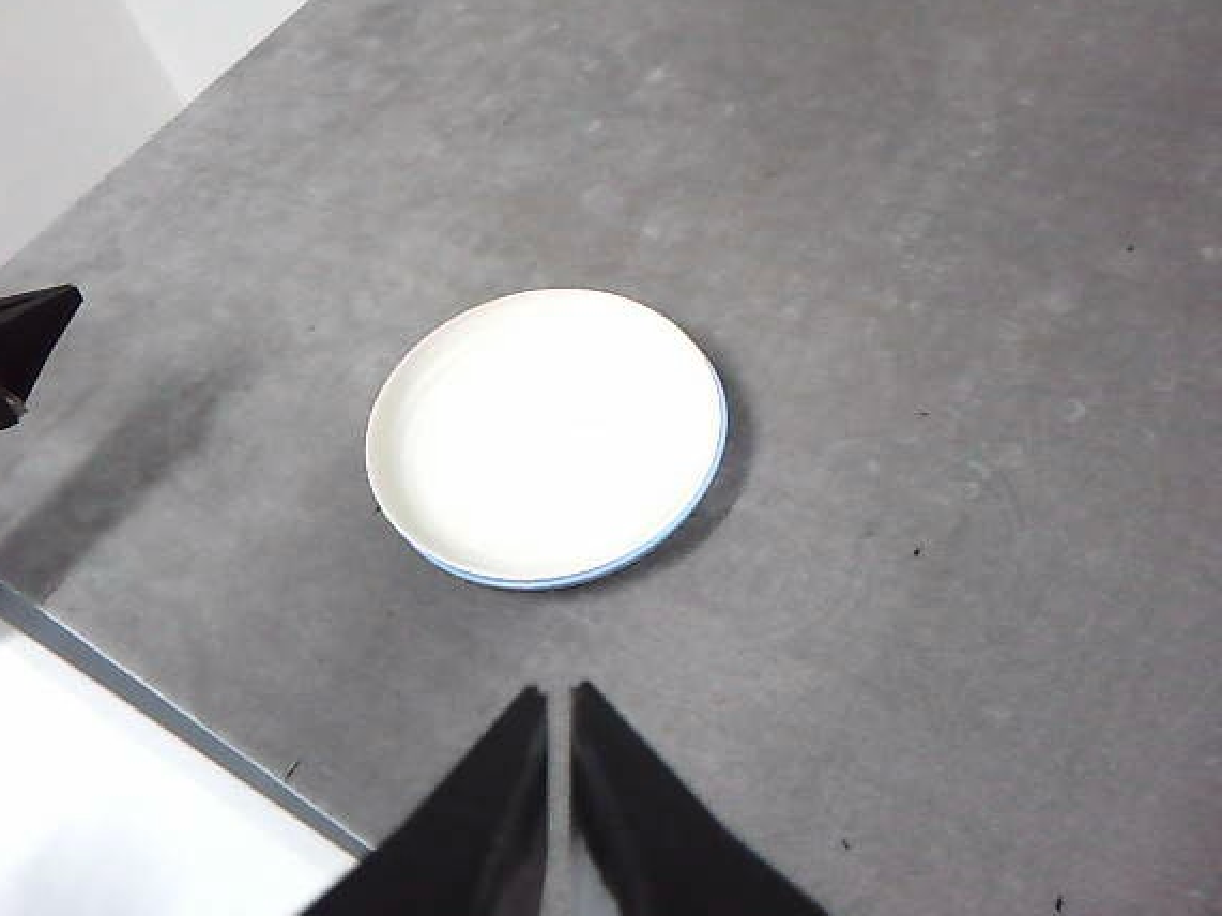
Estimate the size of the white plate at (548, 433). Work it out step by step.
True span ≈ 19.5 cm
Edge pixels: (426, 556), (665, 316)
Span in pixels = √((665 - 426)² + (556 - 316)²) = 339 px
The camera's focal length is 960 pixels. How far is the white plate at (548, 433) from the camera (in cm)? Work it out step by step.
Depth = focal length · true span / span in pixels = 960 · 19.5 / 339 = 55.2 cm
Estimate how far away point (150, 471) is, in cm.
63.6
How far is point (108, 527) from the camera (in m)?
0.616
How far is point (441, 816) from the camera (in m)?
0.088
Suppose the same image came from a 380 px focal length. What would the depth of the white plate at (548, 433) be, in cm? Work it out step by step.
Depth = focal length · true span / span in pixels = 380 · 19.5 / 339 = 21.9 cm
